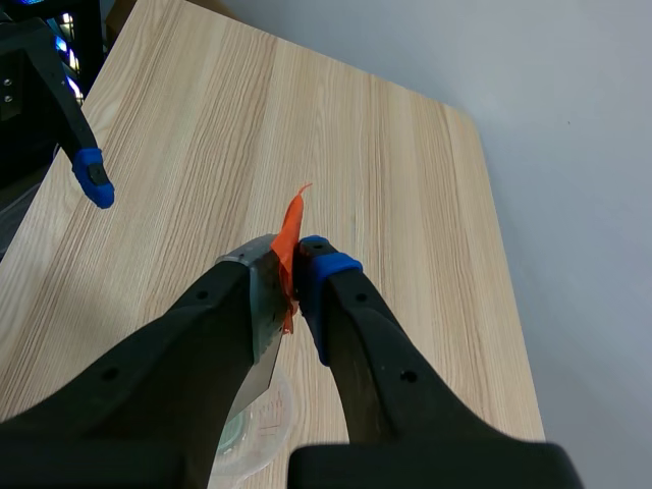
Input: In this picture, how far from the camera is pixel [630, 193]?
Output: 66.9 cm
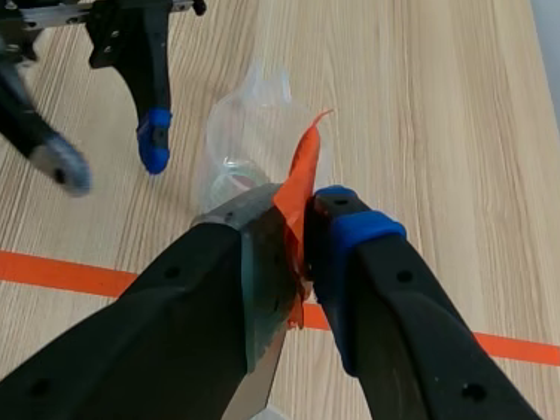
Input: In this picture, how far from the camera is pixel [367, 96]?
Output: 60.4 cm
